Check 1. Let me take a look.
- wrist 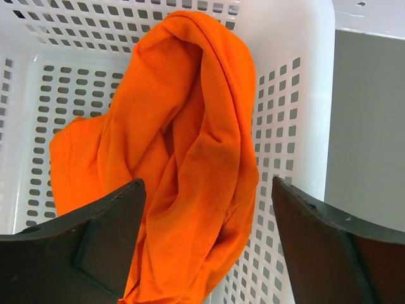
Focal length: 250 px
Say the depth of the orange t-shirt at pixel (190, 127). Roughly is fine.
Approximately 6 inches
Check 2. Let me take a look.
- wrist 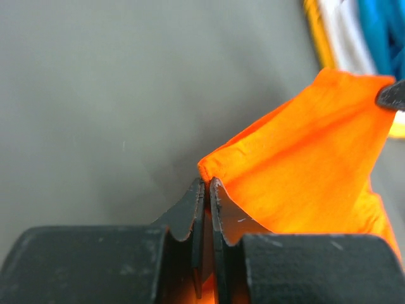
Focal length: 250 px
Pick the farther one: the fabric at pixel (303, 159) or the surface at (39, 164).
The fabric at pixel (303, 159)
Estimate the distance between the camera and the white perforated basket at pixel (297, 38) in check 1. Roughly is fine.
Approximately 6 inches
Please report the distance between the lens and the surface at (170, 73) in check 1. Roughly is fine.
Approximately 6 inches
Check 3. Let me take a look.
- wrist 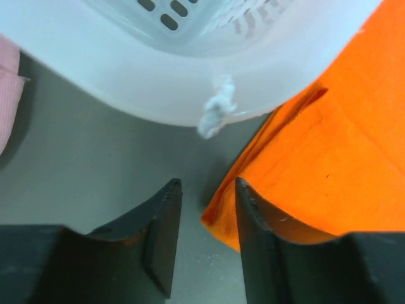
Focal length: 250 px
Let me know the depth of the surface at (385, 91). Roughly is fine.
Approximately 7 inches
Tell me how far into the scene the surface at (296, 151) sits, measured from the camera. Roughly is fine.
Approximately 6 inches
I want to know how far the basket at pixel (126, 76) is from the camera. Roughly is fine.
Approximately 2 inches
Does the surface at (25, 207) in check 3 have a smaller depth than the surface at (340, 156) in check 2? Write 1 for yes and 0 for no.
1
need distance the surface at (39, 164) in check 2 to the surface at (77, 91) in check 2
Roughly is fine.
Approximately 2 inches
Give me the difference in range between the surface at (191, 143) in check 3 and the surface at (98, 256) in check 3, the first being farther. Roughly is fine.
Approximately 4 inches
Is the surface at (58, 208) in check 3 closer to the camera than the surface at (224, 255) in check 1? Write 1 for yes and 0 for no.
1
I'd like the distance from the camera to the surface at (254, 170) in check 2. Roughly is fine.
Approximately 6 inches
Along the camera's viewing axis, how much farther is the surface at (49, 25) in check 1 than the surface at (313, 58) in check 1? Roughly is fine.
Approximately 2 inches
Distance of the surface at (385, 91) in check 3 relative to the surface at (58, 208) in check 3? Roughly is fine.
Approximately 9 inches
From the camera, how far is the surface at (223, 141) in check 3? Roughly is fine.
Approximately 6 inches
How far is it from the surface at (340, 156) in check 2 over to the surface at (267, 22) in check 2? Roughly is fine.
Approximately 7 inches
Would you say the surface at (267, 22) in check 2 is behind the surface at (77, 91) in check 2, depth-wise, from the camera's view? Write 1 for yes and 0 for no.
1
